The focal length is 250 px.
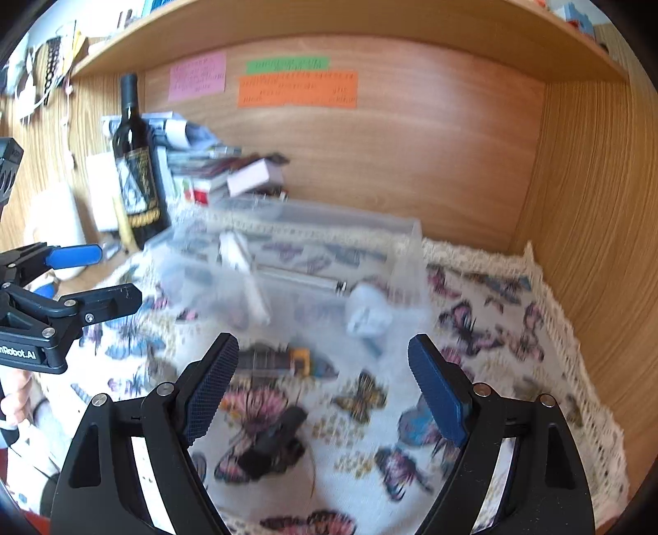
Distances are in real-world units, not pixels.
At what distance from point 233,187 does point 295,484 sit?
38.9cm

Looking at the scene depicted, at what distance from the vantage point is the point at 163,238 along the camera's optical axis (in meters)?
0.221

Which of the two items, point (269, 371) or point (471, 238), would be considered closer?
point (269, 371)

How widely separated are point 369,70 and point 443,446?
1.510 ft

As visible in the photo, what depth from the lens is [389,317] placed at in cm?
16.0

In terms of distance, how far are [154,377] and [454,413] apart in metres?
0.219

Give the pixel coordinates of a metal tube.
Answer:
(304, 280)

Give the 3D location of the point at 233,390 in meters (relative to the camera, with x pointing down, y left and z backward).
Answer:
(0.092, 0.070, -0.176)

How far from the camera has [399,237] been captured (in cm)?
35.5

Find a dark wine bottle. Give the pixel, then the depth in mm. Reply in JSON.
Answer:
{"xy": [138, 169], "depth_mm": 269}

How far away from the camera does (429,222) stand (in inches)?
15.98

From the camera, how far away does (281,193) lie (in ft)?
1.275

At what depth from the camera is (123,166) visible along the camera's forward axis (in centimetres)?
25.4

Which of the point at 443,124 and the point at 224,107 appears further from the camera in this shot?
the point at 224,107

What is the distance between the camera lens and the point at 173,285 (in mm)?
222

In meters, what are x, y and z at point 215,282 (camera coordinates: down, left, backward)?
(0.007, 0.087, -0.193)

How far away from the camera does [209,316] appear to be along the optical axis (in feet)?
0.766

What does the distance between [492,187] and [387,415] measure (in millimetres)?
383

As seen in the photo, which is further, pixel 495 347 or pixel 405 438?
pixel 495 347

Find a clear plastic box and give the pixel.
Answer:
(407, 235)
